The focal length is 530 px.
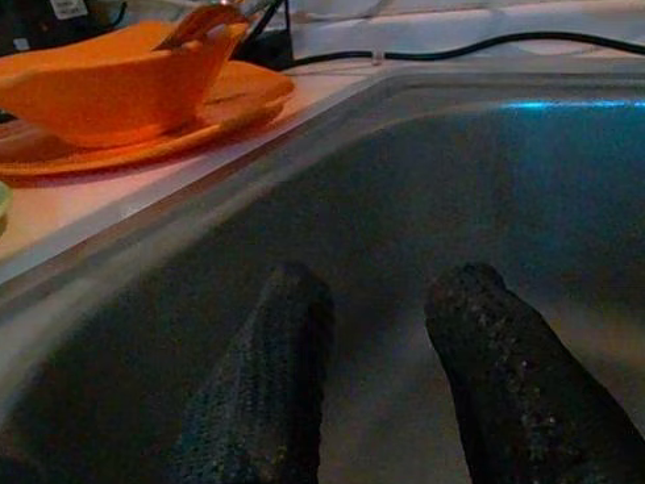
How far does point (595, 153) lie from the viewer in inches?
11.40

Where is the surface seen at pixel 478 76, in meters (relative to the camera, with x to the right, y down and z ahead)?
(0.102, -0.108, 0.341)

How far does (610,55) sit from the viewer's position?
33.4cm

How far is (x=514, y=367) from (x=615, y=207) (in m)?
0.27

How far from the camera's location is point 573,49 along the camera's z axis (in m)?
0.35

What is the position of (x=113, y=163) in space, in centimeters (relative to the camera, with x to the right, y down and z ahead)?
(-11.6, -4.3, 29.9)

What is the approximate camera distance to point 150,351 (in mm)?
204

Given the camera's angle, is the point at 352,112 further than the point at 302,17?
No

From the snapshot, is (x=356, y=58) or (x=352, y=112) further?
(x=356, y=58)

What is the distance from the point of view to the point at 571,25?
1.139ft

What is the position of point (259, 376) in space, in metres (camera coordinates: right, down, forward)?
(-0.008, 0.017, 0.067)

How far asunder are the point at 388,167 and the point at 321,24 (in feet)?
0.70

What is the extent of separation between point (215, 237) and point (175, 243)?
19mm

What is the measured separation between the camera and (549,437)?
59 millimetres

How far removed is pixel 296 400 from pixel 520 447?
1.09 inches

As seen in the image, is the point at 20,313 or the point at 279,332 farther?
the point at 20,313

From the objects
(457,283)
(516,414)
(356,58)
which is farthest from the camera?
(356,58)

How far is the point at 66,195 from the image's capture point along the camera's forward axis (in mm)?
282

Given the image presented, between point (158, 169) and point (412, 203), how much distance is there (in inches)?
5.82

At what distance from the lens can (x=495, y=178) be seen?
31.7 centimetres

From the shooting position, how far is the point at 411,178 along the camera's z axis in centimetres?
31.5

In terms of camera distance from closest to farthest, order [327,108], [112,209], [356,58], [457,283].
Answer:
[457,283] < [112,209] < [327,108] < [356,58]

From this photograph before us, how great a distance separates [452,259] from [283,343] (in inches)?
10.96
